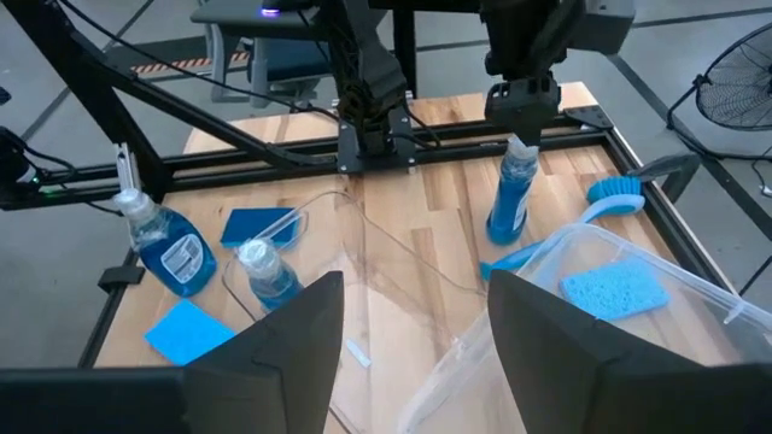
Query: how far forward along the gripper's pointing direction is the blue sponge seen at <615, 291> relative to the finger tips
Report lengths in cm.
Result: 29.7
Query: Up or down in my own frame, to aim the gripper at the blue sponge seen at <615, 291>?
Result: down
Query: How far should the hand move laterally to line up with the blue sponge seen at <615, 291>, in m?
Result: right 0.258
